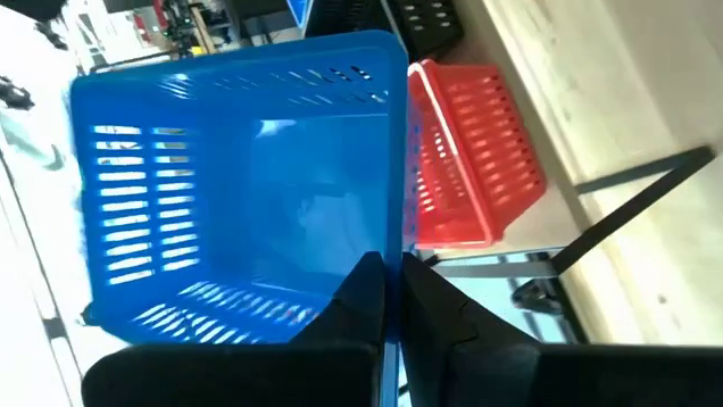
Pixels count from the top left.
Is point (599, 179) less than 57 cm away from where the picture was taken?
Yes.
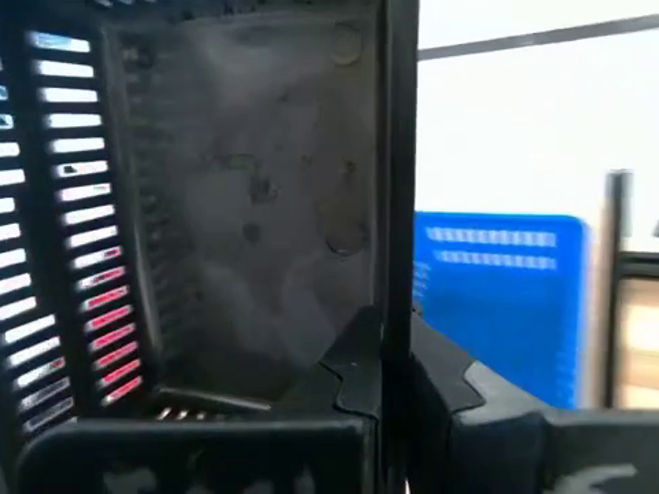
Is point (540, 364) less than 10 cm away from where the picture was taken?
No.
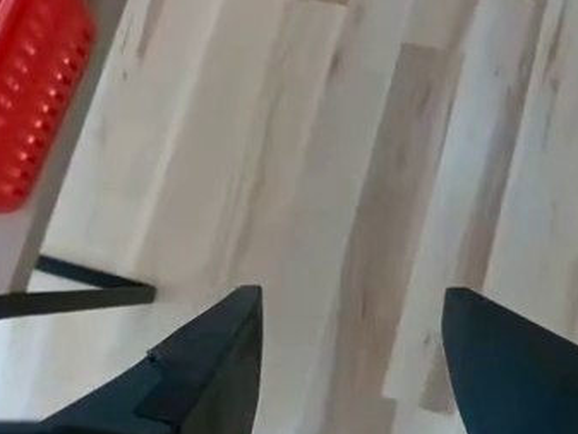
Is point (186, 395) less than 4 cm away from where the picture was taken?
No.
